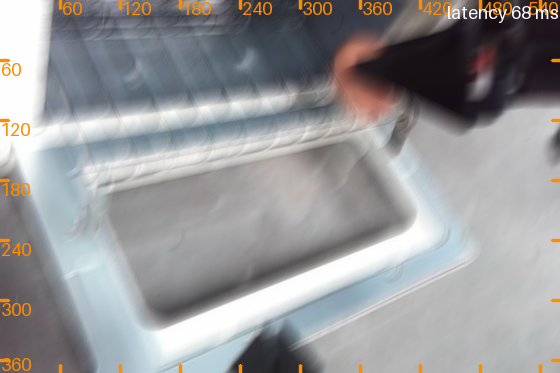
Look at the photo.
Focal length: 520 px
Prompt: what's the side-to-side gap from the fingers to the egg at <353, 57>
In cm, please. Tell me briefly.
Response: 5.2 centimeters right or so.

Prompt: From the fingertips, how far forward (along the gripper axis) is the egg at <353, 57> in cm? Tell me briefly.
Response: 26.0 centimeters ahead.

